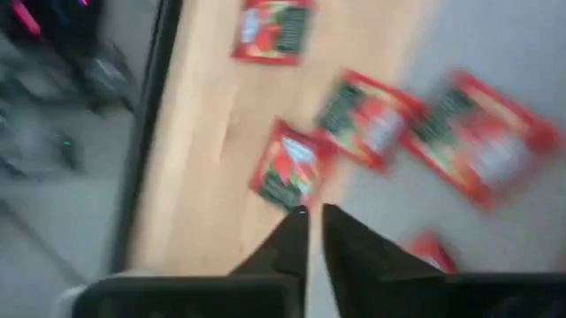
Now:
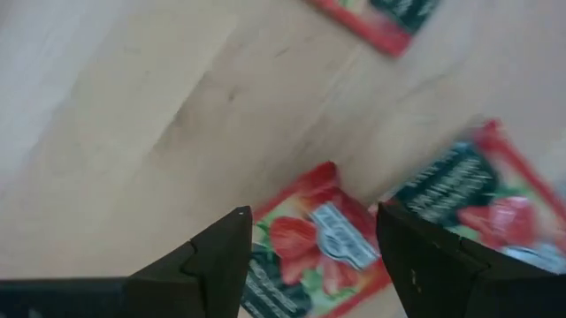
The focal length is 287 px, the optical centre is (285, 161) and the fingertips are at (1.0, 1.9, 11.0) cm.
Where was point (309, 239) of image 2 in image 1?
[286, 159]
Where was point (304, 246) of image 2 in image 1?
[286, 163]
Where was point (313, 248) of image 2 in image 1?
[289, 162]
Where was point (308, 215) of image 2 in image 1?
[282, 148]
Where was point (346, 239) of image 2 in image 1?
[299, 149]
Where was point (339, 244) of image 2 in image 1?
[298, 154]
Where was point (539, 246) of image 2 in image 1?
[385, 112]
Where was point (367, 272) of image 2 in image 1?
[314, 160]
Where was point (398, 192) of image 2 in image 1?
[320, 119]
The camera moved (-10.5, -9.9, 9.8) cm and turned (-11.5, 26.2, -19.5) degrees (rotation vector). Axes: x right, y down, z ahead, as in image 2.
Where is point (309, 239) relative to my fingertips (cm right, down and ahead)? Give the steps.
Same point in image 1: (286, 159)
Lens distortion: small
With the camera's turn undone = (286, 159) rotated by (11.5, -26.2, 19.5) degrees = (157, 73)
Disparity in y = 73 − 239 = -166 px
Pixels from centre = 73 − 161 = -88 px
Depth = (focal length × move down − pixels from centre × move ahead) ÷ disparity = (287 × (-9.9) − (-88) × 9.8) ÷ (-166) = (-2841.3 − (-862.4)) ÷ (-166) = -1978.9 ÷ (-166) = 11.9 cm
Right of the camera = (x − centre x) × depth ÷ focal length = (309 − 285) × 11.9 ÷ 287 = 1.0 cm
Down from the camera = (y − centre y) × depth ÷ focal length = (239 − 161) × 11.9 ÷ 287 = 3.2 cm
From the fingertips = (right, down, depth) − fingertips = (1.0, 3.2, 11.9) − (1.0, 1.9, 11.0) = (0.0, 1.3, 0.9) cm
Between the fingers? maybe
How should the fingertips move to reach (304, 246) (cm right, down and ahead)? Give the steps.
Same point in image 1: (286, 163)
Lens distortion: small
With the camera's turn undone = (286, 163) rotated by (11.5, -26.2, 19.5) degrees = (156, 77)
Disparity in y = 77 − 246 = -169 px
Pixels from centre = 77 − 161 = -84 px
Depth = (focal length × move down − pixels from centre × move ahead) ÷ disparity = (287 × (-9.9) − (-84) × 9.8) ÷ (-169) = (-2841.3 − (-823.2)) ÷ (-169) = -2018.1 ÷ (-169) = 11.9 cm
Right of the camera = (x − centre x) × depth ÷ focal length = (304 − 285) × 11.9 ÷ 287 = 0.8 cm
Down from the camera = (y − centre y) × depth ÷ focal length = (246 − 161) × 11.9 ÷ 287 = 3.5 cm
From the fingertips = (right, down, depth) − fingertips = (0.8, 3.5, 11.9) − (1.0, 1.9, 11.0) = (-0.2, 1.6, 0.9) cm
Between the fingers? no
